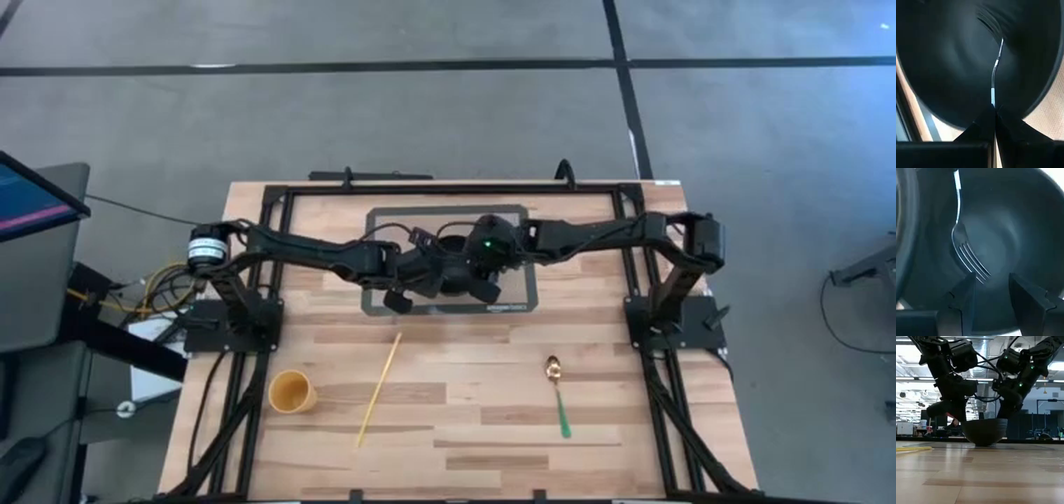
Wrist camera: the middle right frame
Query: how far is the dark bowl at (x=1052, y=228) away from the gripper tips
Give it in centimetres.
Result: about 8.2 centimetres
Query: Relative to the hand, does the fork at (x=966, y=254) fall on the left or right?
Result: left
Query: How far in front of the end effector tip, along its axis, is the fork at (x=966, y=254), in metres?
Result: about 0.065 metres
